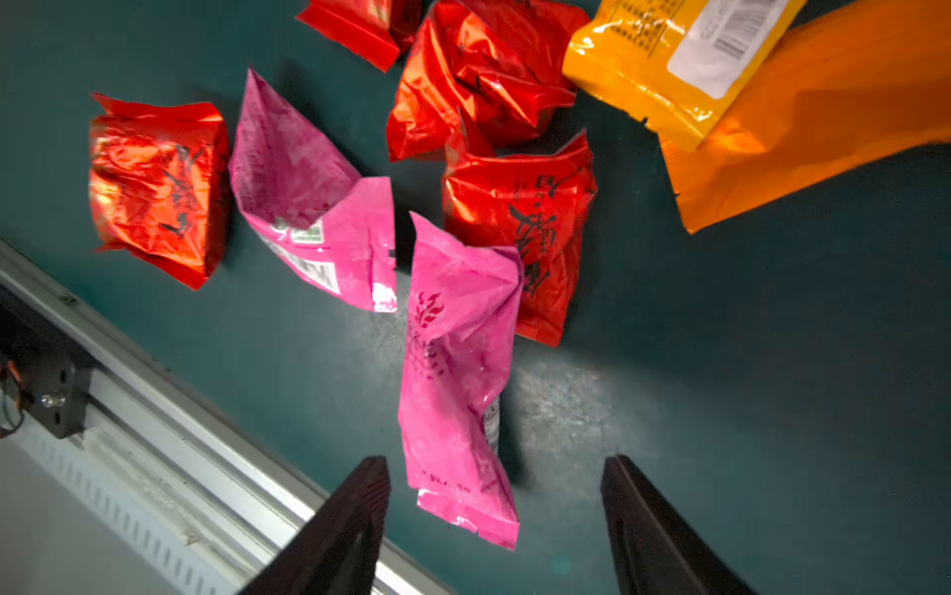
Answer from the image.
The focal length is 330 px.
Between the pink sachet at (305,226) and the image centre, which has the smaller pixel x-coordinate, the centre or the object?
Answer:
The object.
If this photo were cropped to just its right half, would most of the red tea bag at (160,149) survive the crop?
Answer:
No.
